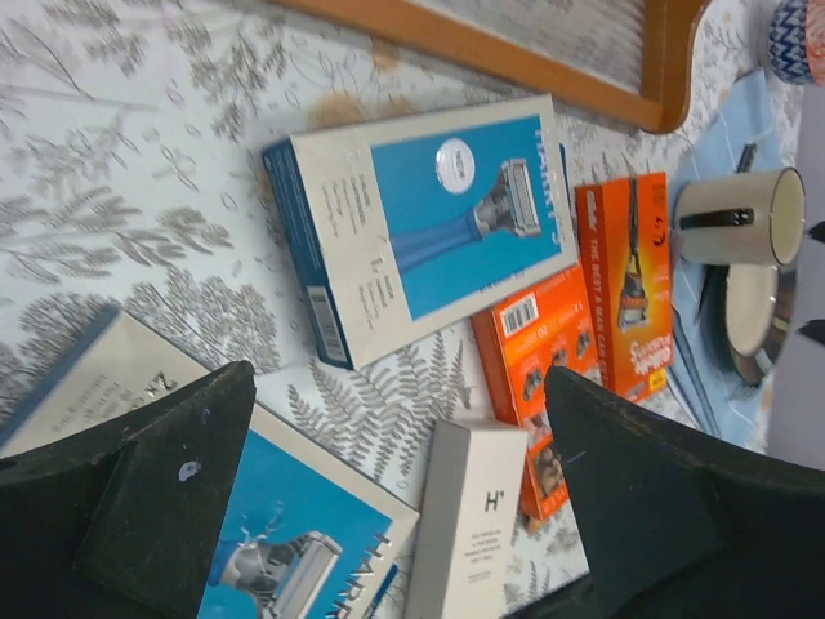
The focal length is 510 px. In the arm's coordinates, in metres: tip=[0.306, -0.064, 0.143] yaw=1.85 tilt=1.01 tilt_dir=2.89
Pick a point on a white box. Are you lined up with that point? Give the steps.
White box: pixel (477, 457)
Going straight down, the gripper lands at: (239, 338)
Error right in the image ~ 0.133 m
Error up in the image ~ -0.077 m
Image right, in the arm's axes = (cos(yaw), sin(yaw)) = (cos(1.85), sin(1.85)) = (-0.276, 0.961)
Image up, in the arm's axes = (-sin(yaw), cos(yaw)) = (-0.961, -0.276)
Move = error right * image right + error up * image up = 0.133 * (-0.276, 0.961) + (-0.077) * (-0.961, -0.276) = (0.037, 0.149) m
Target = tip + move = (0.306, -0.064) + (0.037, 0.149) = (0.343, 0.085) m
Distance to move = sqrt(0.037**2 + 0.149**2) = 0.154 m
Lined up (within 0.02 m)? 0.154 >= 0.02, so no
